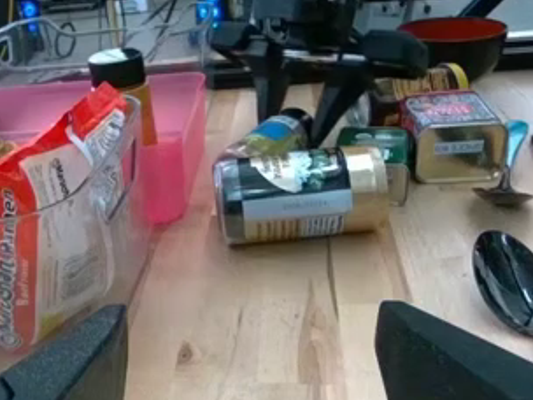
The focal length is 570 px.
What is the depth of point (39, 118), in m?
0.598
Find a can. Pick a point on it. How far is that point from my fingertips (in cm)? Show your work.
Where the fingertips would meet: at (254, 326), depth ≈ 11.0 cm
Can: at (304, 193), depth ≈ 36.9 cm
Forward = object depth − fingertip depth = 36.9 − 11.0 = 25.9 cm
Right of the fingertips ≈ 5.7 cm
Down from the fingertips ≈ -4.1 cm
Straight-line distance = √(forward² + right² + down²) = √(25.9² + 5.7² + (-4.1)²) = 26.8 cm
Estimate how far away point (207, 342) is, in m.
0.320
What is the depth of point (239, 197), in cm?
37.3
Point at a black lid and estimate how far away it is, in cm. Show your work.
Location: (116, 64)
Opposite edges: (90, 71), (143, 66)
Apparent size = √((143 − 90)² + (71 − 66)²) = 53 px
Actual size ≈ 4.2 cm
Depth = focal length × actual size / apparent size = 570 × 4.2 / 53 = 45.2 cm
